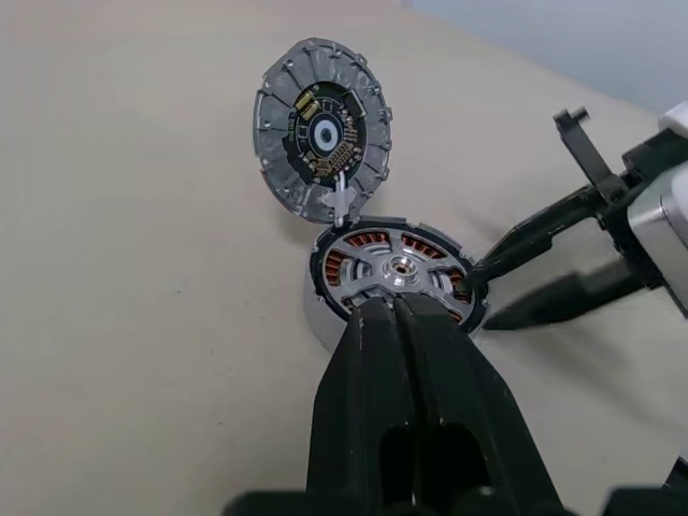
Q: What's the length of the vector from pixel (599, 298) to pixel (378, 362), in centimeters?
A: 15.0 cm
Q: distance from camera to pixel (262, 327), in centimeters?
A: 18.3 cm
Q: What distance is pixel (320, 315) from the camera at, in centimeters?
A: 18.1 cm
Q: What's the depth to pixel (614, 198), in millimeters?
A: 181 mm
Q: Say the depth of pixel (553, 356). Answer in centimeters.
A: 20.9 cm
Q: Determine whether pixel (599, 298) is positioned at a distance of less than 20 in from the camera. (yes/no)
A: yes
